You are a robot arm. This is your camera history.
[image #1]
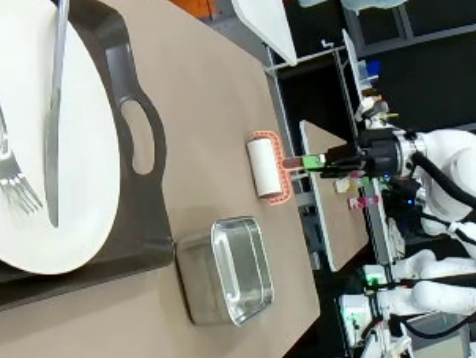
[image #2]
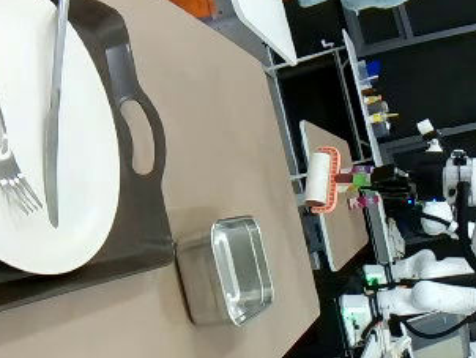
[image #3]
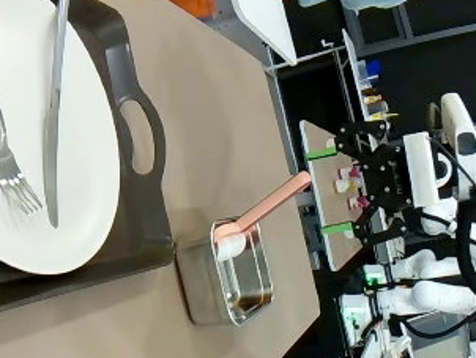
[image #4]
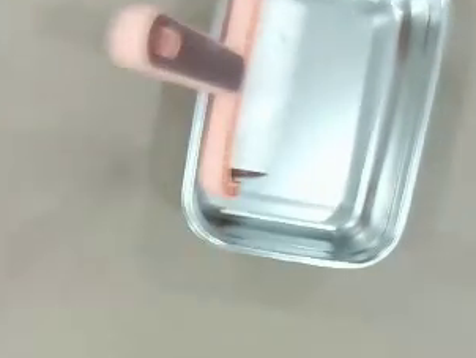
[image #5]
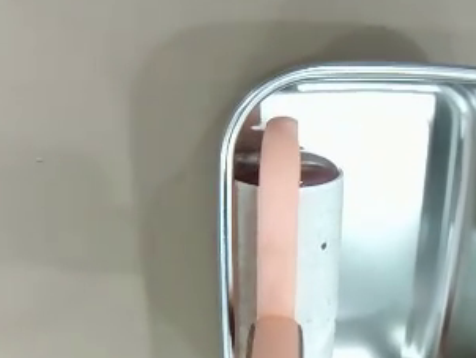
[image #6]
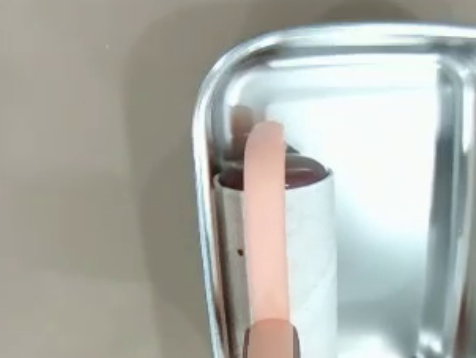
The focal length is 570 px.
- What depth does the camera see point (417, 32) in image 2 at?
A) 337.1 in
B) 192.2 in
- B
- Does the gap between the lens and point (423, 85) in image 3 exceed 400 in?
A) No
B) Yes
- A
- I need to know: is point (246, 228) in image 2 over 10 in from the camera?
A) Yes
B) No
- A
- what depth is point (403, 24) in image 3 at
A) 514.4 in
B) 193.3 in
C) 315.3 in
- B
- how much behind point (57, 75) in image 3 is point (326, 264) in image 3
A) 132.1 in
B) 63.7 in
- B
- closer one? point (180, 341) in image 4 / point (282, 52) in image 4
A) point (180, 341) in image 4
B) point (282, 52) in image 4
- B
